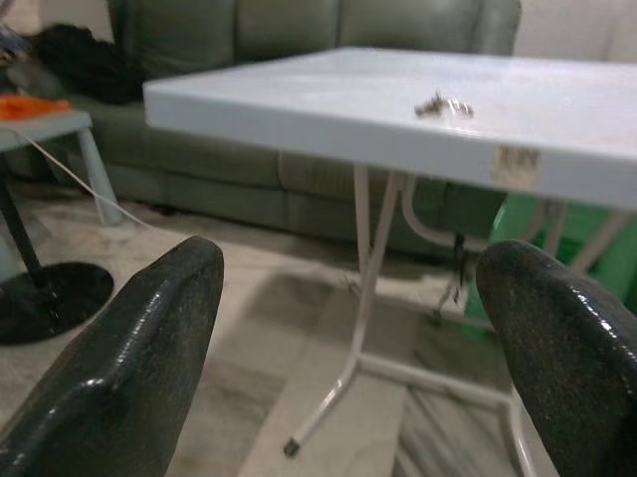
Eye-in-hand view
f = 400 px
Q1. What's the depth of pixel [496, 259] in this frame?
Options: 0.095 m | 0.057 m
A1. 0.095 m

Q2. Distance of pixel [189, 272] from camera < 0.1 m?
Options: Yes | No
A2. Yes

